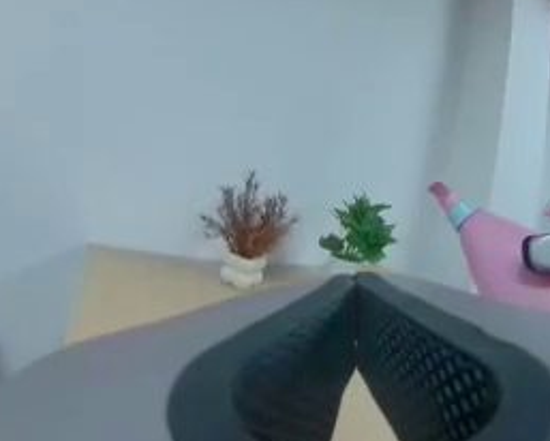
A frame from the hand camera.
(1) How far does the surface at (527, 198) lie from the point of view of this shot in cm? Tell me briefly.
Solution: 177 cm.
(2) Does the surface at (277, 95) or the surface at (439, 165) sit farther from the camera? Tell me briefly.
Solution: The surface at (439, 165).
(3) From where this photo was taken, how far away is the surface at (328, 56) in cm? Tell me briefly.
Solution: Estimated at 128 cm.
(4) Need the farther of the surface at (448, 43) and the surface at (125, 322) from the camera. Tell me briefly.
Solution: The surface at (448, 43), by depth.
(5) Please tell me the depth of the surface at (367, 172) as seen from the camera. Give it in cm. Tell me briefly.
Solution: It's 151 cm away.
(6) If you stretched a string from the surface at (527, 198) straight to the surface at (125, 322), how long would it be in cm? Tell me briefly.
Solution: About 225 cm.
